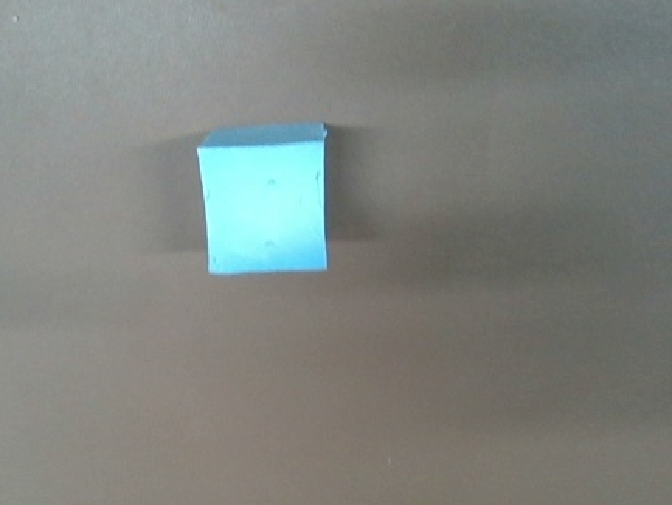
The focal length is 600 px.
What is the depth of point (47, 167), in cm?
33.4
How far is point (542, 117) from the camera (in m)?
0.30
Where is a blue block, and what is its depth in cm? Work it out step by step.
Location: (261, 171)
Opposite edges: (206, 201), (324, 196)
Size in the image = sqrt((324 - 206)^2 + (201 - 196)^2) = 118 px
Physical size: about 5.4 cm
Depth = focal length * physical size / size in the image = 600 * 5.4 / 118 = 27.5 cm
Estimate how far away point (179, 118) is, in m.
0.32
